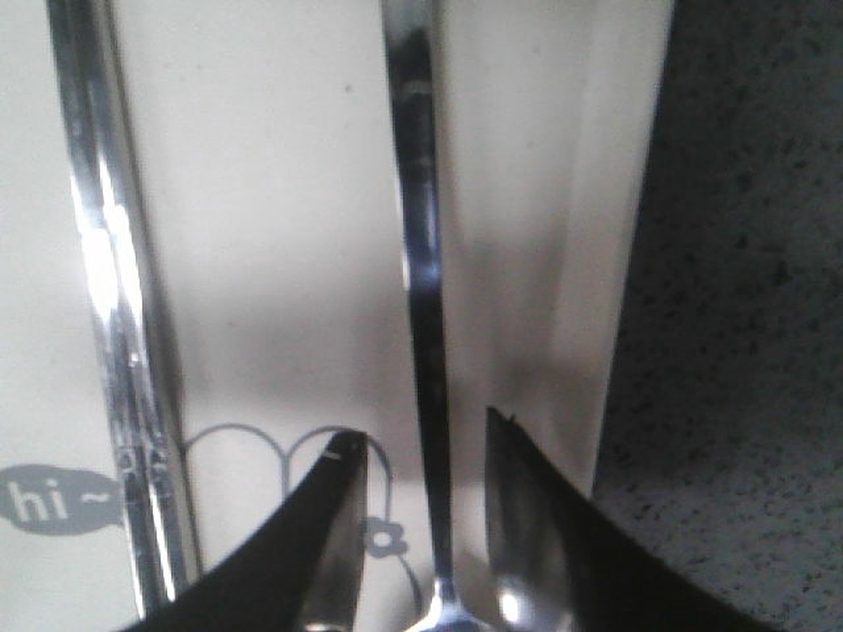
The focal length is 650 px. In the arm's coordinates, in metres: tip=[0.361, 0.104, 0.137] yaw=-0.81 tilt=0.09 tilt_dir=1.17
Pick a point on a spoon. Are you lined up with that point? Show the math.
Spoon: pixel (428, 369)
Where the gripper would land: (436, 424)
Gap right in the picture ≈ -0.002 m
Gap up in the picture ≈ 0.013 m
Picture right, in the arm's axes = (cos(yaw), sin(yaw)) = (cos(-0.81), sin(-0.81)) = (0.689, -0.724)
Picture up, in the arm's axes = (-sin(yaw), cos(yaw)) = (0.724, 0.689)
Move = gap right × picture right + gap up × picture up = -0.002 × (0.689, -0.724) + 0.013 × (0.724, 0.689) = (0.008, 0.010) m
New position = tip + move = (0.361, 0.104) + (0.008, 0.010) = (0.369, 0.114) m
Distance to move = √(0.008² + 0.010²) = 0.013 m
Lined up (within 0.02 m)? 0.013 < 0.02, so yes
